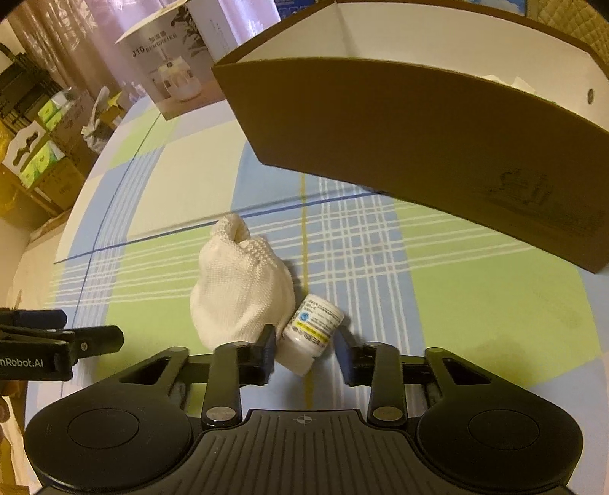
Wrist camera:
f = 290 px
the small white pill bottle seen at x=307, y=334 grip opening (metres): 0.026
